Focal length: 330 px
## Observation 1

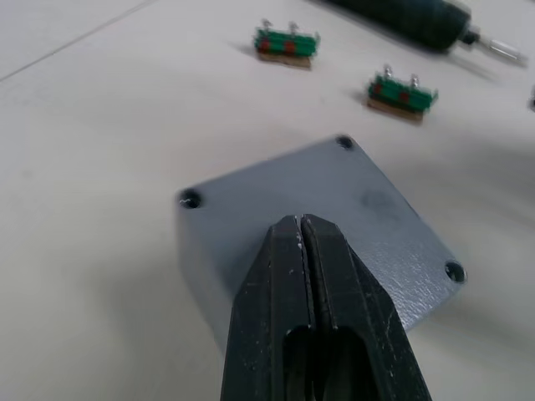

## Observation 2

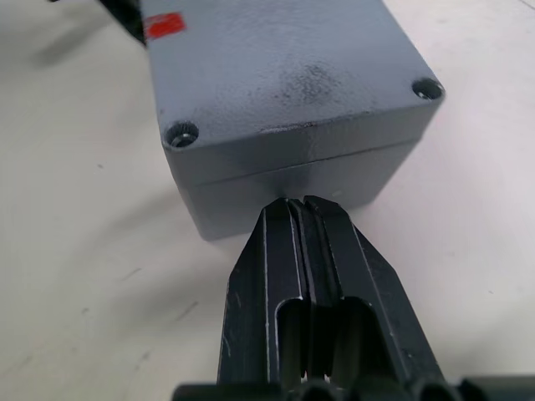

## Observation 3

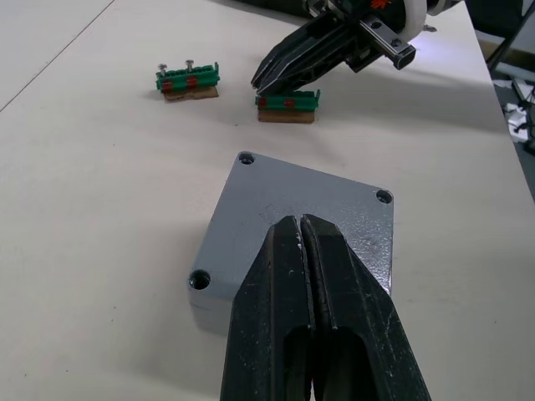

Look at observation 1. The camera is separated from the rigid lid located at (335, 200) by 0.117 meters.
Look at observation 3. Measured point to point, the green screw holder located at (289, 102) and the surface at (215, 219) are 0.141 meters apart.
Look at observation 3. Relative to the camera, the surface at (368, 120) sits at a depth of 0.263 meters.
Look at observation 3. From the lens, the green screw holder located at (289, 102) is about 0.241 meters away.
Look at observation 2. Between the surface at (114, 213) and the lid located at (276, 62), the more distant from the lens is the surface at (114, 213).
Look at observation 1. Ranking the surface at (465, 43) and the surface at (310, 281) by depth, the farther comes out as the surface at (465, 43).
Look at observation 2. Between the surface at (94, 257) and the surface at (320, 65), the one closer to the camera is the surface at (320, 65).
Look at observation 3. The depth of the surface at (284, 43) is 0.229 meters.
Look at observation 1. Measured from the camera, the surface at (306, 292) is 0.065 meters away.
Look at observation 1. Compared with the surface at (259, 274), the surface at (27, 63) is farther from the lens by 0.115 meters.
